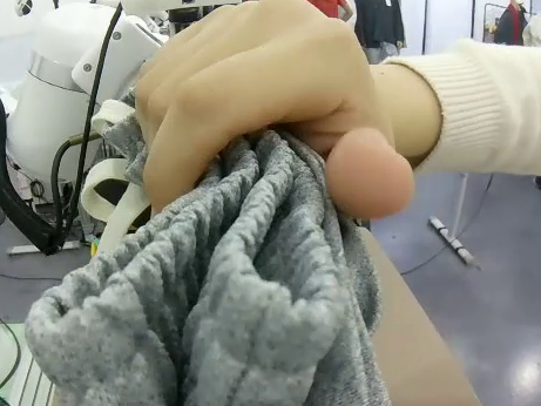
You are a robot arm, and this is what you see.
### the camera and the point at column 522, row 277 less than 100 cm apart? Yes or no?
no

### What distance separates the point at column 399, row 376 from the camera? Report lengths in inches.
21.7

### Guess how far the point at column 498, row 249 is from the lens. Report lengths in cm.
235.1

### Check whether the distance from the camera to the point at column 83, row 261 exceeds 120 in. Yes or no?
no

